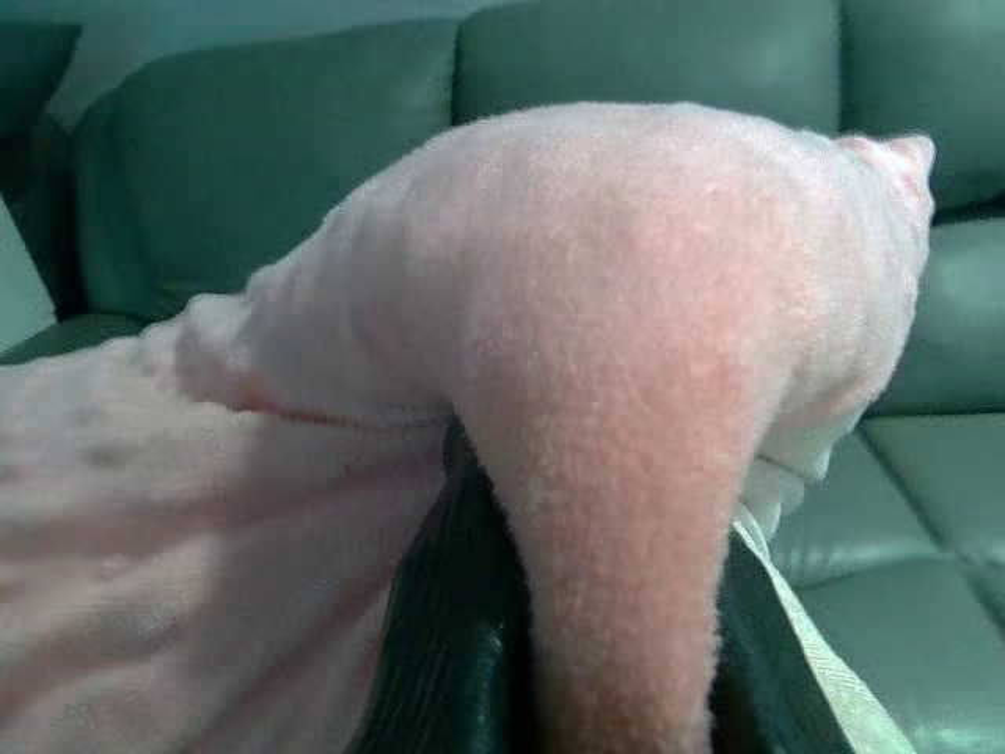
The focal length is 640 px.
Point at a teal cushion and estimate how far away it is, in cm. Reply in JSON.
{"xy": [762, 55], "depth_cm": 87.0}
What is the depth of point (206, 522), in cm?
11.3
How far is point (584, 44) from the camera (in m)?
0.90
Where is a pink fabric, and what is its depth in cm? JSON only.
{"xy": [647, 294], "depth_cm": 5.7}
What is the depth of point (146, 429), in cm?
12.2
